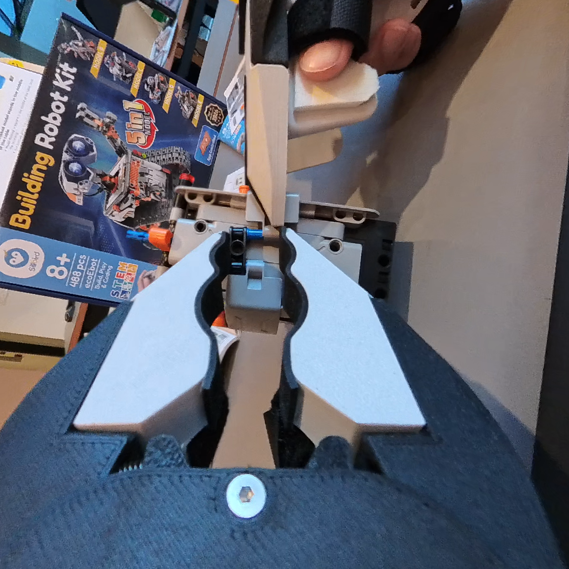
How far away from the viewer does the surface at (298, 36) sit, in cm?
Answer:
It's 13.1 cm away.
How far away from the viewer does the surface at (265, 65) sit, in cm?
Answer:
It's 12.7 cm away.
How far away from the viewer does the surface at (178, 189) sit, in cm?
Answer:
It's 15.9 cm away.
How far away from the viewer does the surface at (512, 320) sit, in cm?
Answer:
It's 13.6 cm away.
